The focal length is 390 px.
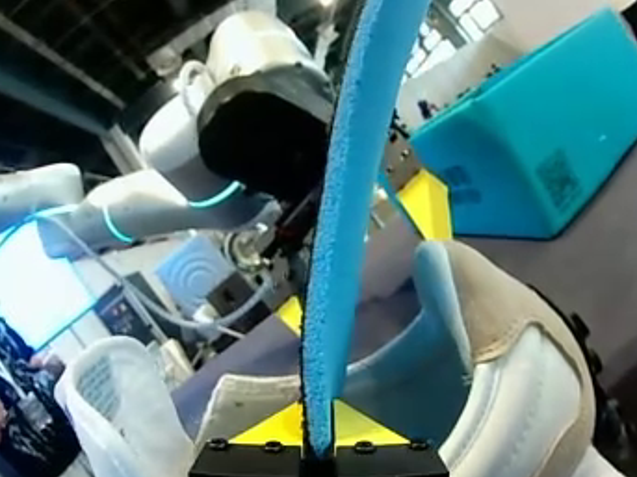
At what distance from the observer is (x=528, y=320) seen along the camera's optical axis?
0.329 ft

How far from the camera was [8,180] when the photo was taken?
0.493 m

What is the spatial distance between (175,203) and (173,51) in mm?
6261

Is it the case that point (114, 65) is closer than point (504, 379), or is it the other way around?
point (504, 379)

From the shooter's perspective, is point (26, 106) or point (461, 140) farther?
point (26, 106)

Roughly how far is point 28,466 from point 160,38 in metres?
6.127

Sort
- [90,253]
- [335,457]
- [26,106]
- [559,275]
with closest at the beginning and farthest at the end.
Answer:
[335,457]
[559,275]
[90,253]
[26,106]

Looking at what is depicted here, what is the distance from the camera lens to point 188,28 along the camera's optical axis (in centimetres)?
543.5

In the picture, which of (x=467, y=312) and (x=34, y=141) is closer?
(x=467, y=312)

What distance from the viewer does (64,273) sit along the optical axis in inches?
70.77

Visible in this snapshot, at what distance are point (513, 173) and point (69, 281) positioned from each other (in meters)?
2.142

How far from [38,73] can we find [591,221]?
6.002 meters

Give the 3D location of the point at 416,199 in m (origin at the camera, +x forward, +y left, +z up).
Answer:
(0.192, -0.049, 0.020)

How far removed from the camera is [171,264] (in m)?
3.204

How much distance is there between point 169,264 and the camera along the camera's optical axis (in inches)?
126.29

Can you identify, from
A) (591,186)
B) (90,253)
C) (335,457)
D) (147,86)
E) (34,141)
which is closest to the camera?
(335,457)

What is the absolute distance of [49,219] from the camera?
550 mm

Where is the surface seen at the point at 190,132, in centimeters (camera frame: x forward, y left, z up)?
(36.0, 12.5, 10.5)

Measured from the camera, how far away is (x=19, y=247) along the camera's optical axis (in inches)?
64.68

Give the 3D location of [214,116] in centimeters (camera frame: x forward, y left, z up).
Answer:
(22.0, 6.2, 7.3)

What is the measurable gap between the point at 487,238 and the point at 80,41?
231.36 inches

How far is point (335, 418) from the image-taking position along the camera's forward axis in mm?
97

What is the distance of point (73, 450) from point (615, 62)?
186.9 centimetres
